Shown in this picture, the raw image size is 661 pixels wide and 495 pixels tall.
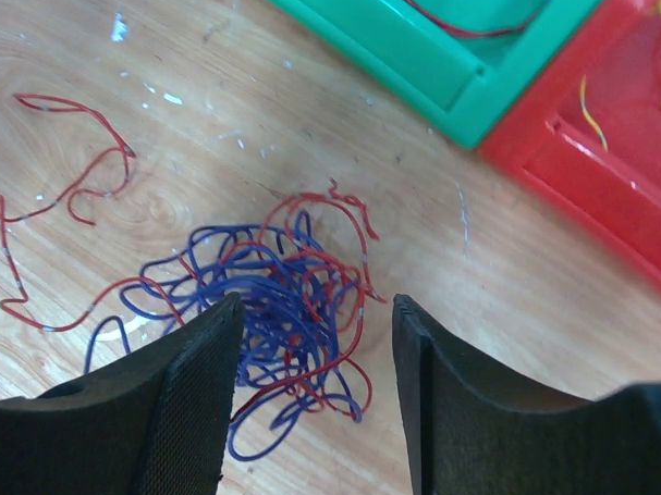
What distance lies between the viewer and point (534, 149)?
6.06 inches

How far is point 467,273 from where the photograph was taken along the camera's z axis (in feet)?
0.65

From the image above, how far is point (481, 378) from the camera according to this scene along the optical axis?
0.08 m

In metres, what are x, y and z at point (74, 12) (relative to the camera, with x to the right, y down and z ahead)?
(-0.119, -0.110, 0.217)

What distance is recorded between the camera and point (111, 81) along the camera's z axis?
0.21 meters

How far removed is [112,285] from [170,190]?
0.168 ft

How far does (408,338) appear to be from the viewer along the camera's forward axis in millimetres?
108

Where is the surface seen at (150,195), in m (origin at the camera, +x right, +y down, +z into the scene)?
(-0.081, -0.024, 0.213)

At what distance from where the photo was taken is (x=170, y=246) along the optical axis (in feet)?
0.70

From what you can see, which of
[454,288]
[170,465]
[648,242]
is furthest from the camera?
[454,288]

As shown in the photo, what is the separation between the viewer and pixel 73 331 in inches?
8.58

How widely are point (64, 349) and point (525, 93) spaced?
22.1 centimetres

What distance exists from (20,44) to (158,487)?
0.760ft

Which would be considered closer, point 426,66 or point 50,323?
point 426,66

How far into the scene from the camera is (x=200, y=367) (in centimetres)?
9.6

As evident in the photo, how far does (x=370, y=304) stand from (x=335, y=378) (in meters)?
0.04

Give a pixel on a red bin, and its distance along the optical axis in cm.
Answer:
(643, 226), 15.2 cm

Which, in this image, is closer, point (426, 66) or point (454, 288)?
point (426, 66)
